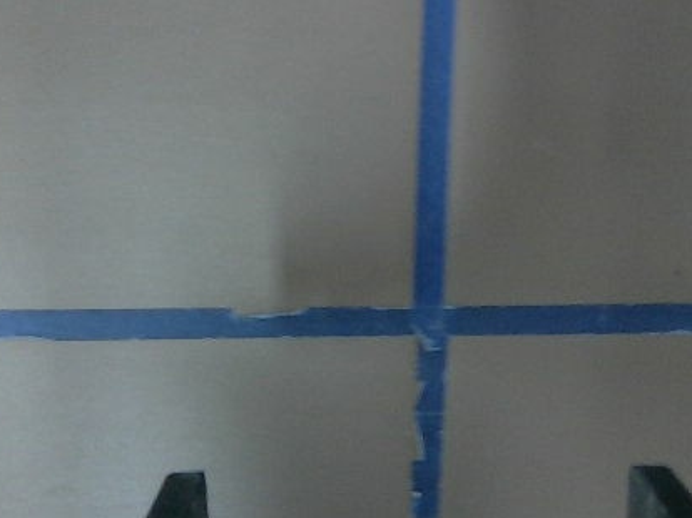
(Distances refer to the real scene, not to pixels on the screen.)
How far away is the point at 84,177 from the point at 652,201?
0.180 m

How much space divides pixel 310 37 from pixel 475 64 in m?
0.052

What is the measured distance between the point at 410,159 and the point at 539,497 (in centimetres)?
12.2

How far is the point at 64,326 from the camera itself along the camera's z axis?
0.820 ft

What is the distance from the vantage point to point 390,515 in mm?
264

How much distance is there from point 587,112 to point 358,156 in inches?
2.89

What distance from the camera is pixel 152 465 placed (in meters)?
0.259

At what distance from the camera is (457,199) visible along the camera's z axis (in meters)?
0.245

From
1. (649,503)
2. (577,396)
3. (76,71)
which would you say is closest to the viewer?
(649,503)

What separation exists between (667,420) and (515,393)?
52 millimetres

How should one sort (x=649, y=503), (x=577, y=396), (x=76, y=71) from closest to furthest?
(x=649, y=503) → (x=76, y=71) → (x=577, y=396)

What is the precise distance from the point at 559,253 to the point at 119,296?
141 millimetres

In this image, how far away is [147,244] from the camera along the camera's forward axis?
24.6 cm

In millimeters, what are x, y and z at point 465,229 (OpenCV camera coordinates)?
(38, -9, 247)

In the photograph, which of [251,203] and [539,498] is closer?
[251,203]

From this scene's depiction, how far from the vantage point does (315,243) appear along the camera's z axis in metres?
0.247

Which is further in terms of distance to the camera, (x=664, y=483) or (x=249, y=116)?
(x=249, y=116)

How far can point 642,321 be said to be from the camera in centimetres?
25.4

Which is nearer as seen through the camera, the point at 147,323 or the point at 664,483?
the point at 664,483

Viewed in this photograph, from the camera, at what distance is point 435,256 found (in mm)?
248

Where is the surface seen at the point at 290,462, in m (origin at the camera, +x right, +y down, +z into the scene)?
(-0.018, 0.067, 0.260)

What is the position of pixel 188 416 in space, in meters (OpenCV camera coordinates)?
(-0.051, 0.051, 0.256)

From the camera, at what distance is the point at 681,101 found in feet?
0.791
